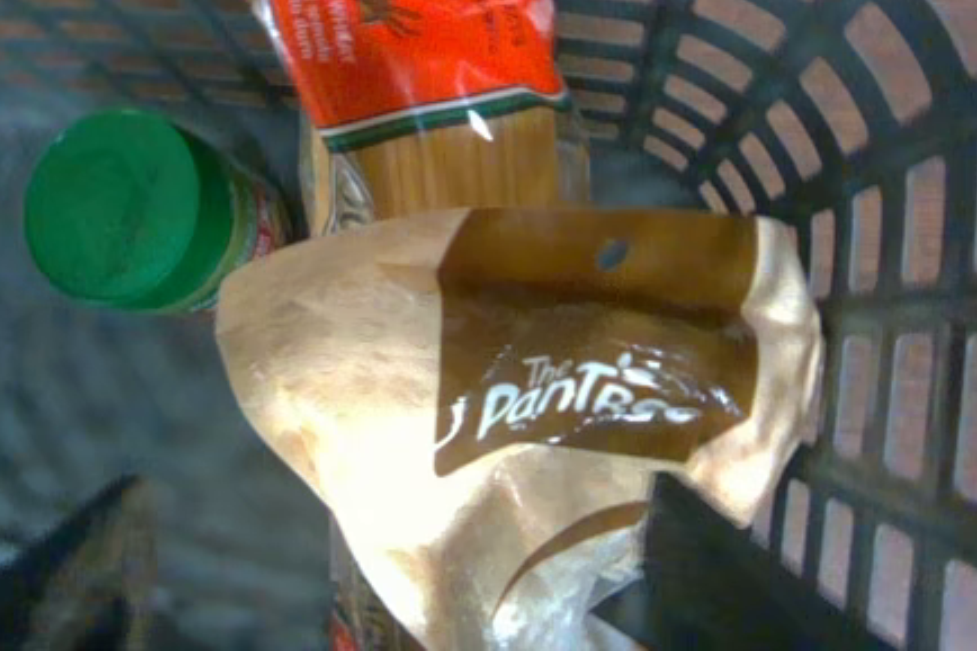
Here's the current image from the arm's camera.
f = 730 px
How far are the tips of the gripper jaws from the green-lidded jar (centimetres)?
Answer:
16.0
